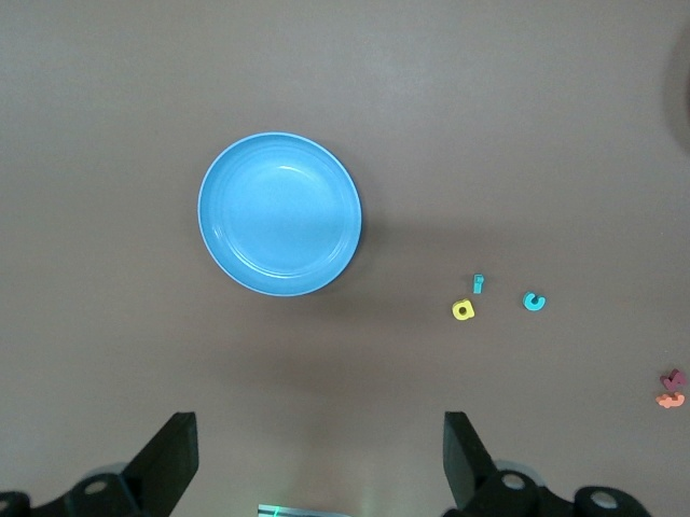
Q1. Alignment to the blue plate located at 279,214, two components please: lateral and vertical. Use millimetres.
A1. 75 millimetres to the left, then 91 millimetres up.

Q2. Determine if the end effector, advanced 200 millimetres along its pointing direction, would still be short of the blue plate located at 279,214. Write 1 for yes and 0 for no.
A2. 1

